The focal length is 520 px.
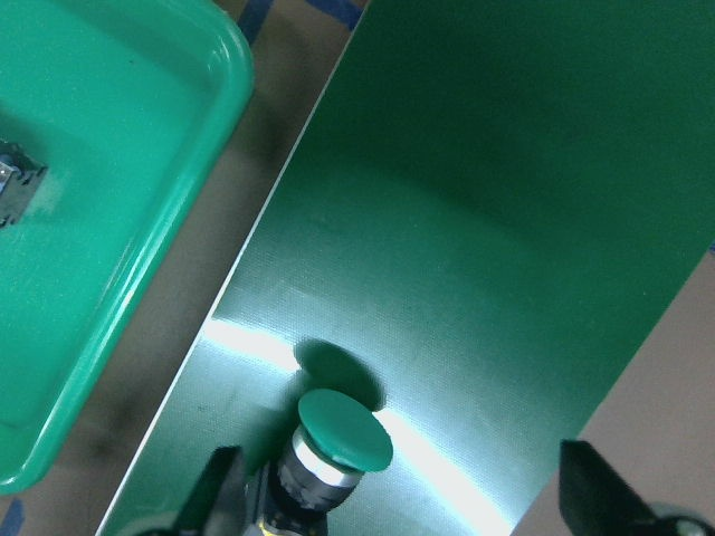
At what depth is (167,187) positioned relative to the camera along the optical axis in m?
0.228

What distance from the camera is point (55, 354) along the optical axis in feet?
0.850

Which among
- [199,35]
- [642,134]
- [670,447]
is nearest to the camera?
[642,134]

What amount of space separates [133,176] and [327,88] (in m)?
0.117

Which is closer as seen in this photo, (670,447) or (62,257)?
(62,257)

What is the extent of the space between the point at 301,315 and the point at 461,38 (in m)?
0.111

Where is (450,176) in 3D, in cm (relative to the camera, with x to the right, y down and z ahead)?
(3.2, -3.2, 18.3)

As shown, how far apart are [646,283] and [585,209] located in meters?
0.037

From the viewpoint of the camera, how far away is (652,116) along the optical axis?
0.180 metres

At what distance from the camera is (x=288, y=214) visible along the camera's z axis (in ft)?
0.600

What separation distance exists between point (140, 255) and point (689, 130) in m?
0.221

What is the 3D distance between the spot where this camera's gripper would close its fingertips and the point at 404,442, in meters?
0.047

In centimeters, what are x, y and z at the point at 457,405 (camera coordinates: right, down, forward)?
(3.8, 5.4, 20.2)

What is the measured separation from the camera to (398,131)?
7.02 inches

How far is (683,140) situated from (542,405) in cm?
11.0

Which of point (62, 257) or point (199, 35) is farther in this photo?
point (62, 257)

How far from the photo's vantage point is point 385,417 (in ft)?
0.665

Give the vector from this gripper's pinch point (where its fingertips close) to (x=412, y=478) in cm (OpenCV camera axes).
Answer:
(1.0, 2.7, 4.9)

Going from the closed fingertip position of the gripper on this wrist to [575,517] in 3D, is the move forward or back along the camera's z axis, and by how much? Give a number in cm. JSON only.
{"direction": "back", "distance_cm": 2.6}

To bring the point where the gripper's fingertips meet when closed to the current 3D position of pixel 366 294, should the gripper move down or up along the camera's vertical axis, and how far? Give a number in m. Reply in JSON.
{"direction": "up", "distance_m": 0.048}

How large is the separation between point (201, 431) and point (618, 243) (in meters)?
0.172

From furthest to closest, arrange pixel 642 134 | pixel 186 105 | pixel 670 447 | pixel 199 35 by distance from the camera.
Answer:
pixel 670 447 → pixel 186 105 → pixel 199 35 → pixel 642 134

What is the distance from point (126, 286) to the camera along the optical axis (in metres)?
0.229

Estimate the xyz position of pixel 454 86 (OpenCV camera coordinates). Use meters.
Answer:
(0.032, -0.061, 0.176)

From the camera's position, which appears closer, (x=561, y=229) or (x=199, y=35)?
(x=561, y=229)

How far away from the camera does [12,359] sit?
0.258 m

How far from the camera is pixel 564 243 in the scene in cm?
18.9
